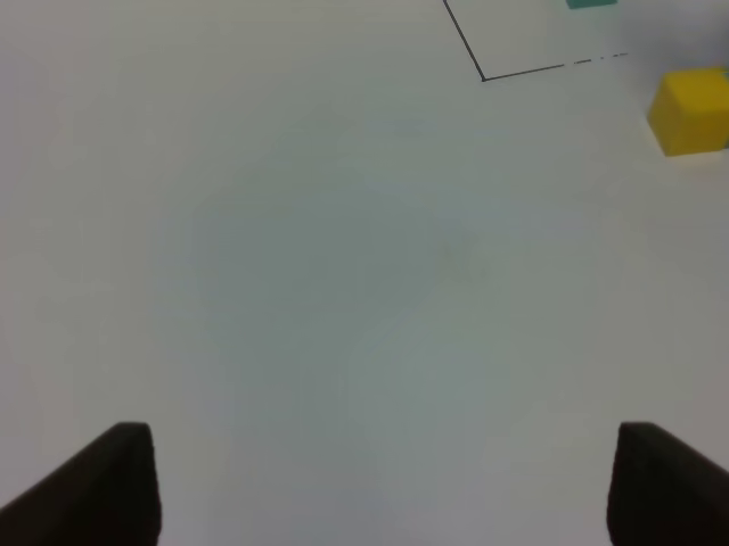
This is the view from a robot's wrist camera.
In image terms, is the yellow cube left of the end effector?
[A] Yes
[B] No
B
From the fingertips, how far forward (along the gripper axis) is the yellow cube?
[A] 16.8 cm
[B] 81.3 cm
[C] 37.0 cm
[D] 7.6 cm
C
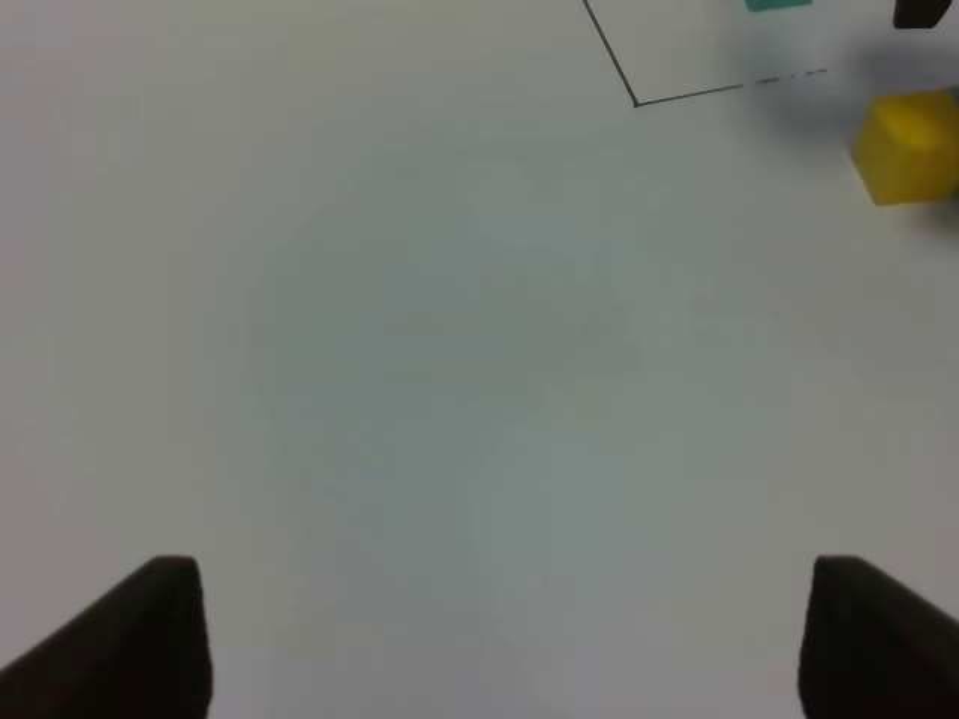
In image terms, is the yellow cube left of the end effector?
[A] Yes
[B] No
B
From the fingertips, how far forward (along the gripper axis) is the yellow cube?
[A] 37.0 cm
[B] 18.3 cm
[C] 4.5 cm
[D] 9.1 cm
A
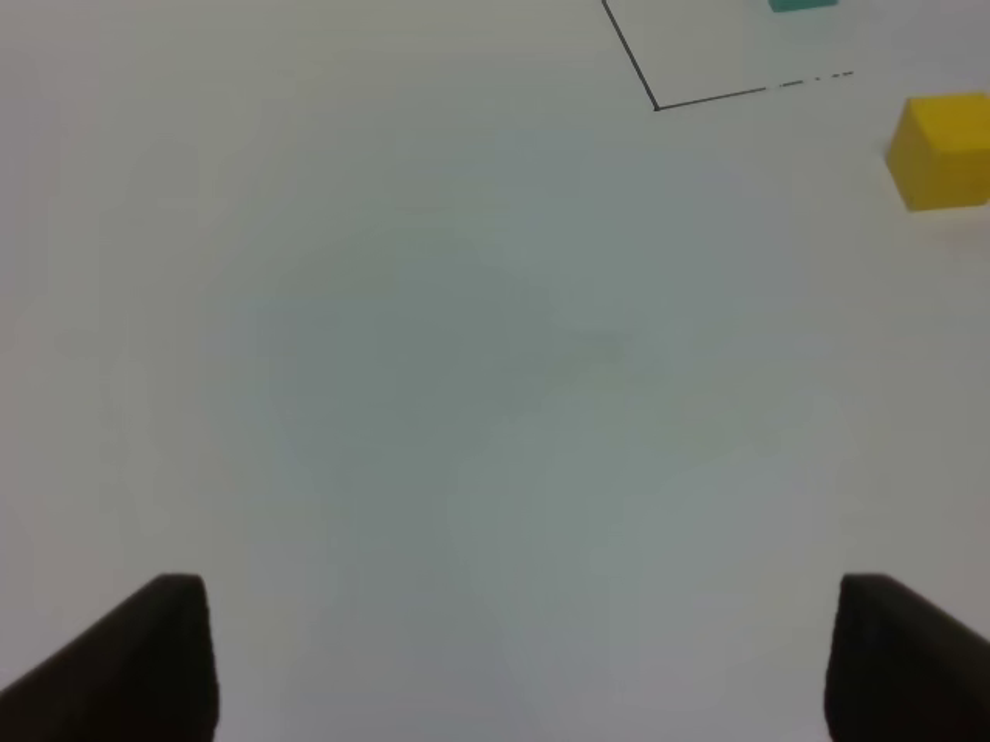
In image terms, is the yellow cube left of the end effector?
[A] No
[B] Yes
A
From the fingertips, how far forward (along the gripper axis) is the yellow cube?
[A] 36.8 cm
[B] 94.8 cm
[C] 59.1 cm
A
